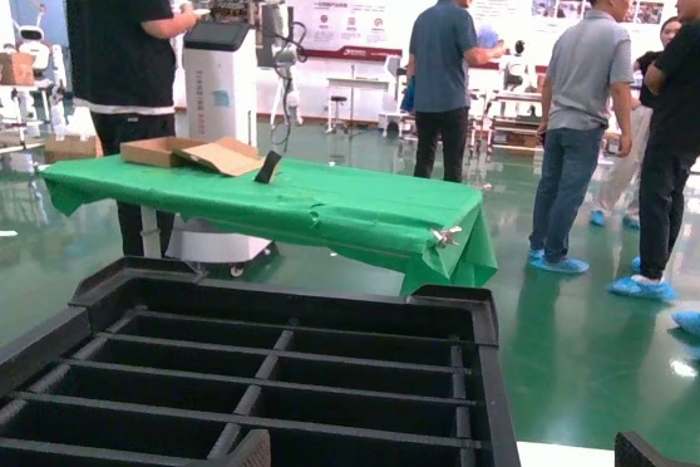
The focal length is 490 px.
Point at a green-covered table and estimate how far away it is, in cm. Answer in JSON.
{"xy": [289, 205], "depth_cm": 120.5}
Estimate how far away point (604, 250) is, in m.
3.267
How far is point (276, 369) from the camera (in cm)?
33.5
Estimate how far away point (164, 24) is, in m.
1.779
